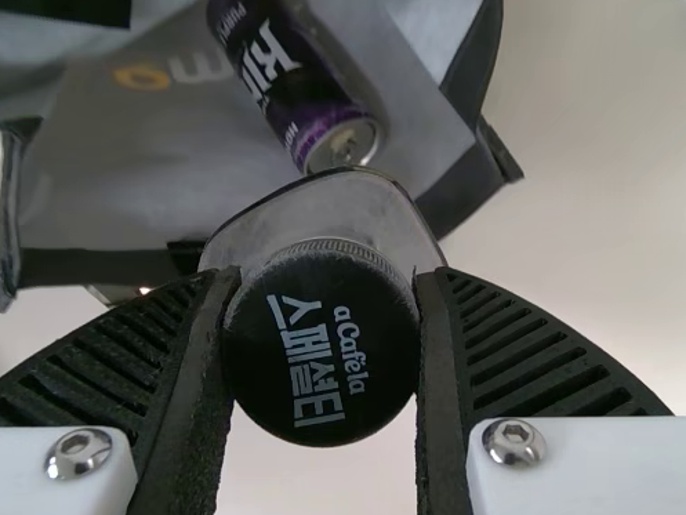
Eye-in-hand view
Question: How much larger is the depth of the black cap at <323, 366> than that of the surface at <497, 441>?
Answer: by 36 mm

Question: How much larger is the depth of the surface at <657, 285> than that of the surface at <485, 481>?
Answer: by 295 mm

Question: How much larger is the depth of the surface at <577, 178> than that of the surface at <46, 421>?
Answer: by 300 mm

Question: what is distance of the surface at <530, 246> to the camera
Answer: Depth: 373 mm.

